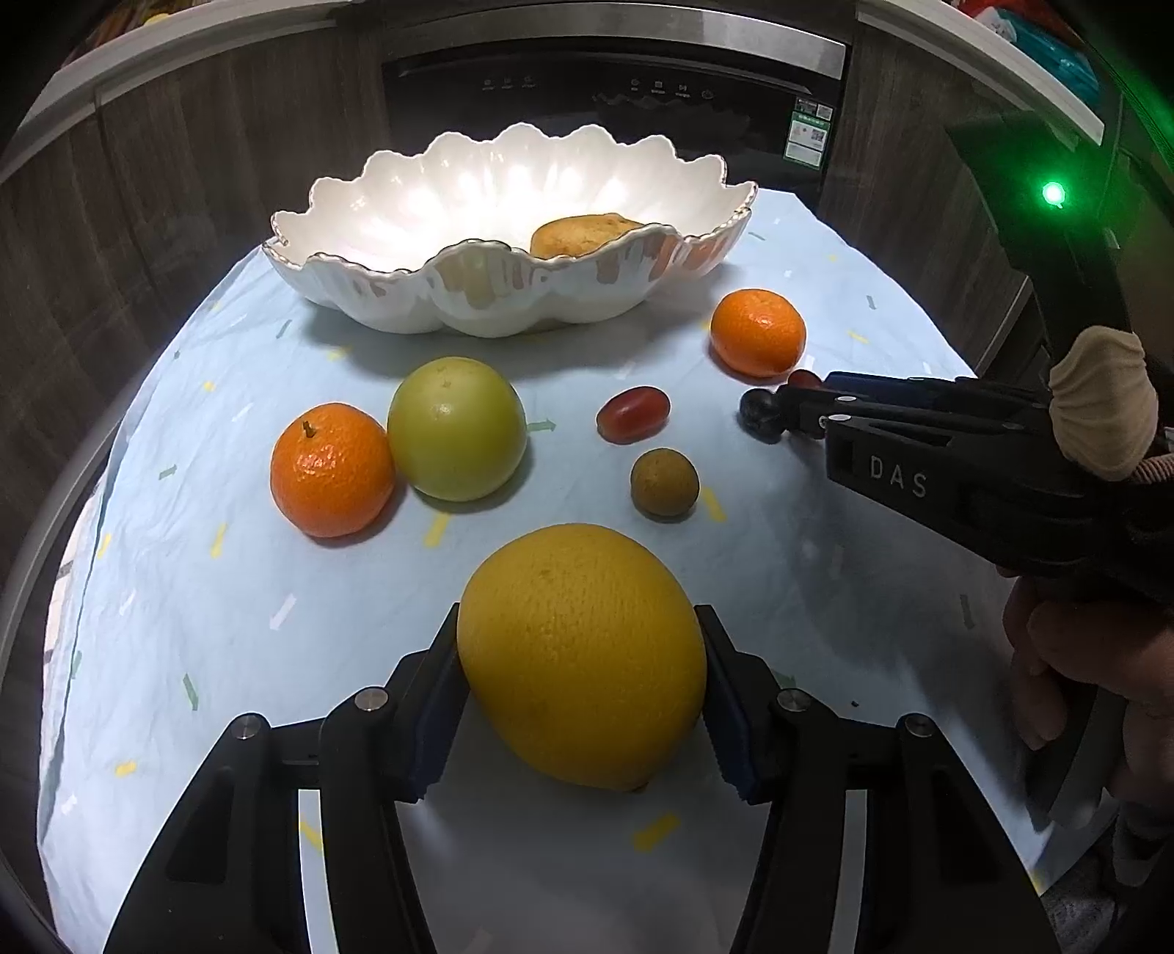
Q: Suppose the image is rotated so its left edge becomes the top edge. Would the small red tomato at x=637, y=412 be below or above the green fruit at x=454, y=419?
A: below
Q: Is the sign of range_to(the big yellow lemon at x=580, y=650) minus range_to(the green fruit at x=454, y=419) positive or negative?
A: negative
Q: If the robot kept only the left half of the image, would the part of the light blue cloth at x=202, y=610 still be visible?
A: yes
